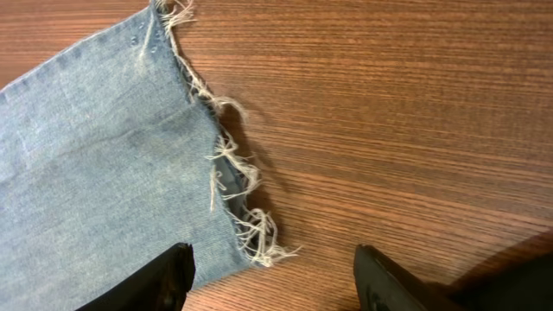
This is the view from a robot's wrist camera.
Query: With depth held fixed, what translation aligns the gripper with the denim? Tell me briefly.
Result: About 120 millimetres to the left and 0 millimetres up.
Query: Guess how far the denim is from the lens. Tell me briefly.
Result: I'd say 202 millimetres.
